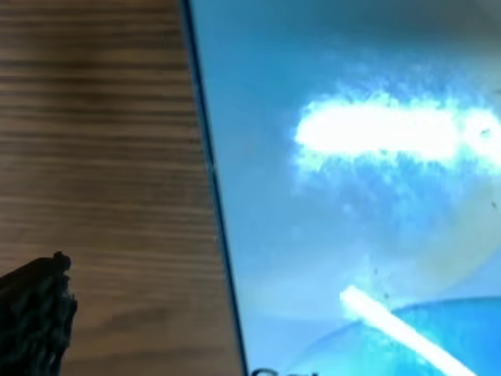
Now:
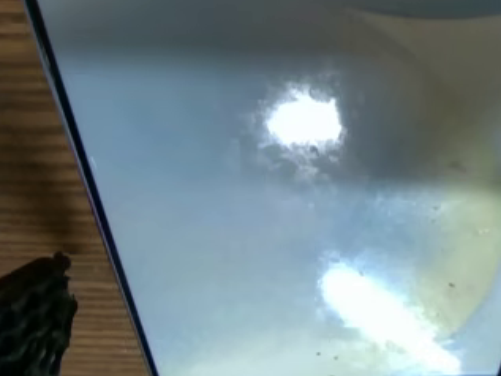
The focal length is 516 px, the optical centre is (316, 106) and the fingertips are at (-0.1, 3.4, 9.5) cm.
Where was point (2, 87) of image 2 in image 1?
[133, 29]
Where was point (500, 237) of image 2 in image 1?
out of view
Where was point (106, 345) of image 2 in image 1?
[189, 269]
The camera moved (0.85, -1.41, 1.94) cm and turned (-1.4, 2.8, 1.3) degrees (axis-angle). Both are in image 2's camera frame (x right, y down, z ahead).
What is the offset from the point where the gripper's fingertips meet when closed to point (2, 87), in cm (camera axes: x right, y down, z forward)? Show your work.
Same point in image 1: (133, 29)
Lens distortion: small
With the camera's turn undone = (133, 29) rotated by (1.4, -2.8, -1.3) degrees = (101, 19)
Parallax in x = 101 - 2 = 99 px
Pixels from centre = 101 - 316 = -215 px
Depth = (focal length * move right - pixels from centre * move ahead) / parallax = (516 * 0.85 - (-215) * 1.94) / 99 = (438.6 - (-417.1)) / 99 = 855.7 / 99 = 8.6 cm
Right of the camera = (x - centre x) * depth / focal length = (2 - 316) * 8.6 / 516 = -5.2 cm
Down from the camera = (y - centre y) * depth / focal length = (87 - 106) * 8.6 / 516 = -0.3 cm
Offset = (right, down, depth) - fingertips = (-5.2, -0.3, 8.6) - (-0.1, 3.4, 9.5) = (-5.1, -3.7, -0.9) cm
Between the fingers? no
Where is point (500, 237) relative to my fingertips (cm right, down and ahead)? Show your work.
Same point in image 1: out of view, so can't triangulate
Depth by eye: about 9.3 cm
Right of the camera = (x - centre x) * depth / focal length = (500 - 316) * 9.3 / 516 = 3.3 cm
Down from the camera = (y - centre y) * depth / focal length = (237 - 106) * 9.3 / 516 = 2.4 cm
Offset = (right, down, depth) - fingertips = (3.3, 2.4, 9.3) - (-0.1, 3.4, 9.5) = (3.4, -1.0, -0.2) cm
Between the fingers? maybe
